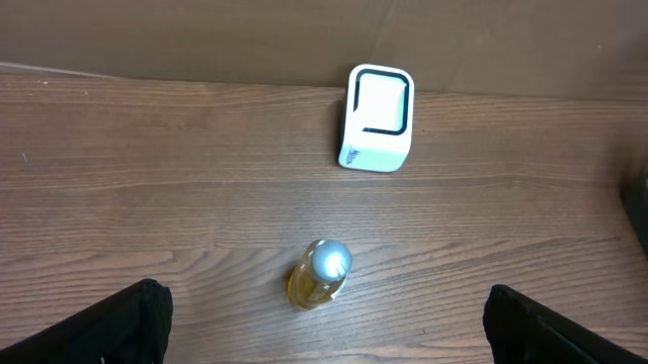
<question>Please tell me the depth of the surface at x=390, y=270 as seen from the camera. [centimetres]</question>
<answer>I'd say 42.0 cm.</answer>
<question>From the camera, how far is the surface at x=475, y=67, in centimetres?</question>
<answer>It's roughly 51.2 cm from the lens.</answer>
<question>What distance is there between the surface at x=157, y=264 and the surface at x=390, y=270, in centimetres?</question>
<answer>Approximately 28.2 cm.</answer>
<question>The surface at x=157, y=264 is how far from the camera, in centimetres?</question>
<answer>Maybe 38.1 cm.</answer>
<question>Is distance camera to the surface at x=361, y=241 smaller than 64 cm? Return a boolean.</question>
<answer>true</answer>
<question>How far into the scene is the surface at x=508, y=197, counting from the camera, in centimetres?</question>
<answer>49.4 cm.</answer>
